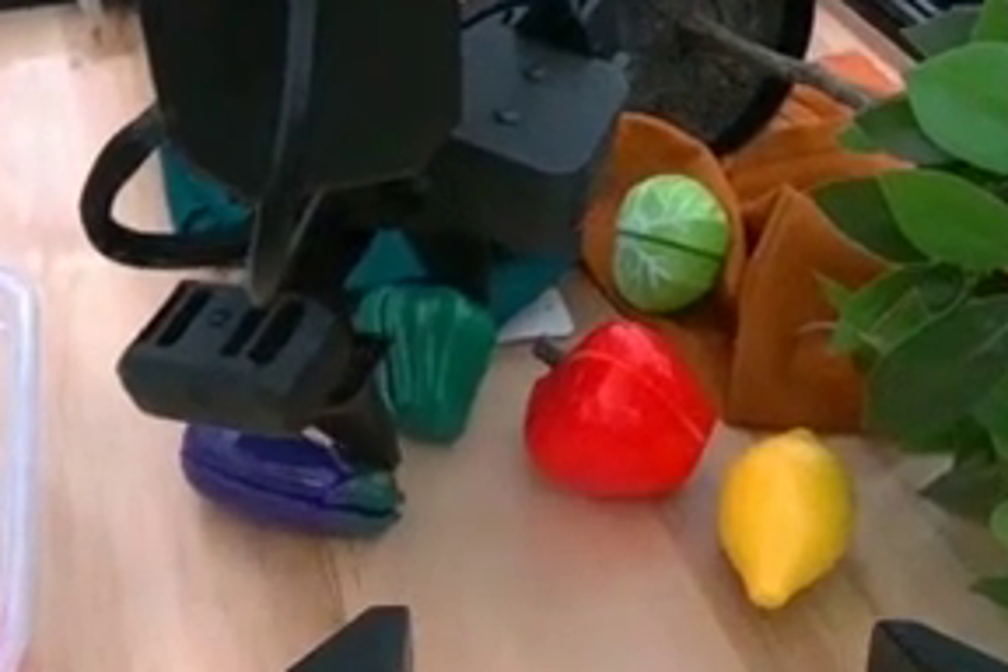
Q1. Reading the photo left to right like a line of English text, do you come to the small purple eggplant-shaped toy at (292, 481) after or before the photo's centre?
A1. before

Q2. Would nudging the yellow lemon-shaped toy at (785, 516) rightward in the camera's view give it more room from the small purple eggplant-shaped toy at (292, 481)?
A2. yes

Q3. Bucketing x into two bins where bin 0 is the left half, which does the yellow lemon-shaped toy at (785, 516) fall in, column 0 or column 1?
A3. column 1

